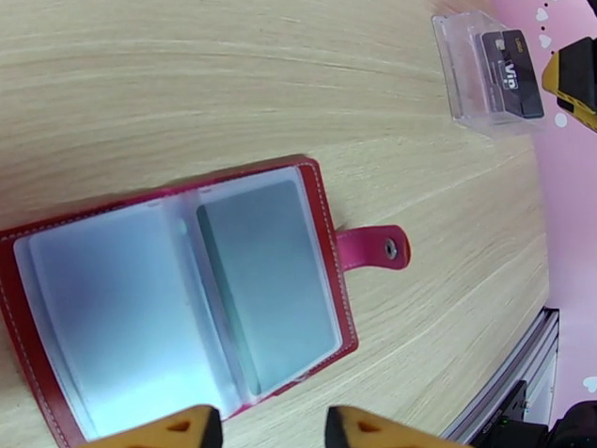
How far must I push the gripper forward so the fingertips line up with the grey card near (x=268, y=284)? [cm] Round it.
Around 8 centimetres.

